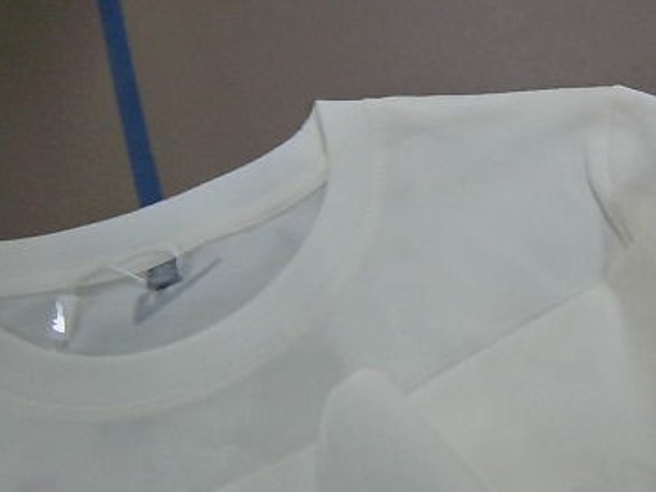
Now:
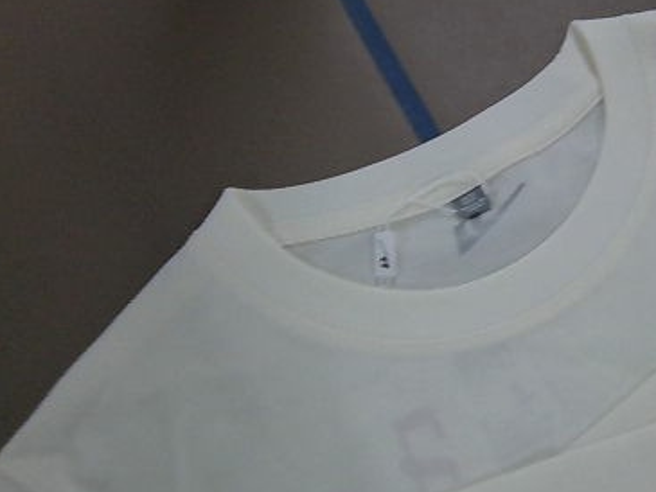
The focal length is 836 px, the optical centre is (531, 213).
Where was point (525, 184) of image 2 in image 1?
[223, 258]
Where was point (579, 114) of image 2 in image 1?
[297, 192]
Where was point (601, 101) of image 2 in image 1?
[324, 183]
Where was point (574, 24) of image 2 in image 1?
[317, 104]
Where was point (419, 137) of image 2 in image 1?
[140, 202]
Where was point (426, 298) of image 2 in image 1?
[93, 363]
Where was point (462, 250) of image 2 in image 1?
[138, 320]
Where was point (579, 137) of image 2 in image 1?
[290, 216]
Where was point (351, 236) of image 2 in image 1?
[41, 292]
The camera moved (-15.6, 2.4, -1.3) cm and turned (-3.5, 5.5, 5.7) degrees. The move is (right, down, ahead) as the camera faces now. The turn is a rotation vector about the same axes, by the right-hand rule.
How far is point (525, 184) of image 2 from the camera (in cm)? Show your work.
Match in image 1: (223, 258)
Lens distortion: small
Corrected for the turn = (223, 258) rotated by (3.5, -5.5, -5.7) degrees = (133, 243)
Parallax in x = 133 - 525 = -392 px
Pixels from centre = 133 - 531 = -398 px
Depth = (focal length * move right - pixels from centre * move ahead) / parallax = (836 * (-15.6) - (-398) * (-1.3)) / (-392) = (-13041.6 - 517.4) / (-392) = -13559 / (-392) = 34.6 cm
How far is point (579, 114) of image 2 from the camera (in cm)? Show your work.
Match in image 1: (297, 192)
Lens distortion: small
Corrected for the turn = (297, 192) rotated by (3.5, -5.5, -5.7) degrees = (204, 168)
Parallax in x = 204 - 579 = -375 px
Pixels from centre = 204 - 531 = -327 px
Depth = (focal length * move right - pixels from centre * move ahead) / parallax = (836 * (-15.6) - (-327) * (-1.3)) / (-375) = (-13041.6 - 425.1) / (-375) = -13466.7 / (-375) = 35.9 cm
